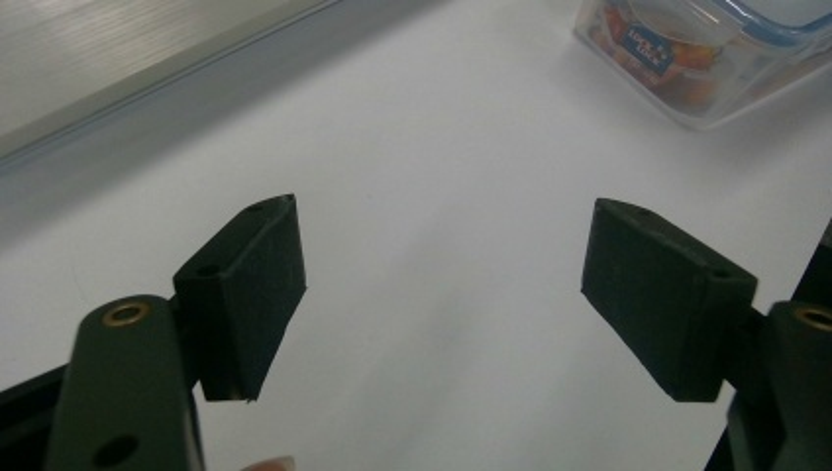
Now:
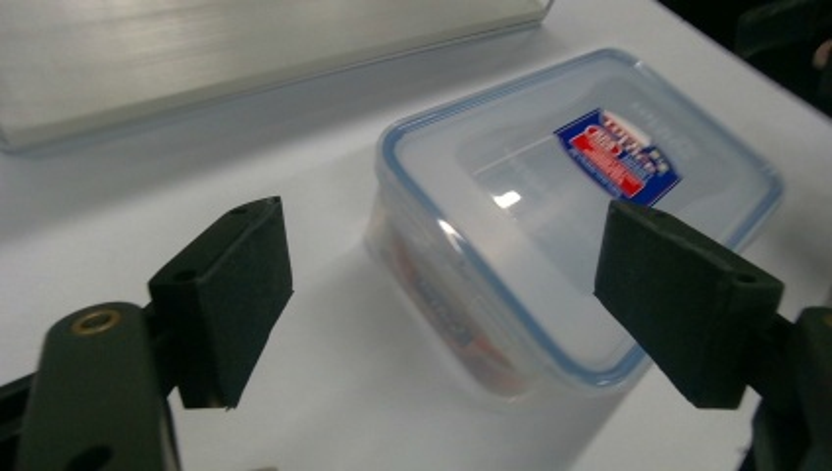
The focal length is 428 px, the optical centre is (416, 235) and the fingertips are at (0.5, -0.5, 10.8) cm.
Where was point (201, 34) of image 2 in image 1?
[150, 9]
